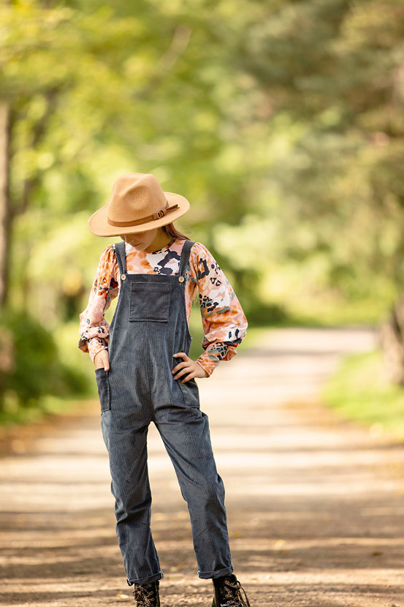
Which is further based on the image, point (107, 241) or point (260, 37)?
point (107, 241)

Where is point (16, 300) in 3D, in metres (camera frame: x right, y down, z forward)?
(-4.13, -0.07, 38.64)

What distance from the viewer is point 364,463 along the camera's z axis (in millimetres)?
17630

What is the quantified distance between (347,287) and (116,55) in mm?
7095

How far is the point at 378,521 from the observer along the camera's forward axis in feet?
41.1

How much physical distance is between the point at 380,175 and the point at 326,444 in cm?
337

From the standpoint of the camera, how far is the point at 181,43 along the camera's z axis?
39.1m

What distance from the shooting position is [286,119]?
2635 cm

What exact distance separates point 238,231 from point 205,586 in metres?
30.5

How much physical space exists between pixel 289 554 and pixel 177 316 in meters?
3.68

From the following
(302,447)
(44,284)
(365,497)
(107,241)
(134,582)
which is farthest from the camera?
(44,284)

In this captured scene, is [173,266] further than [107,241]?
No

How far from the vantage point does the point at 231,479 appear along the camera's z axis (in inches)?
643

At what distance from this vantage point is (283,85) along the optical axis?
23330mm

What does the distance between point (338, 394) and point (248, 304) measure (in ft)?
156

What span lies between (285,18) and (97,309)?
603 inches

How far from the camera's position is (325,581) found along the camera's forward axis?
911cm

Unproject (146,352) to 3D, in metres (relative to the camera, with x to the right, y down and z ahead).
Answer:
(-0.23, 0.20, 7.11)

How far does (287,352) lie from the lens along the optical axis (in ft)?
166

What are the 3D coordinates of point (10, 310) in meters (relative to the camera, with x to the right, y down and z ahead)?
(-3.00, 0.11, 27.23)

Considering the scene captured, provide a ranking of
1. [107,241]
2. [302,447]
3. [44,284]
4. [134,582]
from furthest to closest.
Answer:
[44,284]
[107,241]
[302,447]
[134,582]

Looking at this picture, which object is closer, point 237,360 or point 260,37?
point 260,37

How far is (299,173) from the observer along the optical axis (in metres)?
21.8
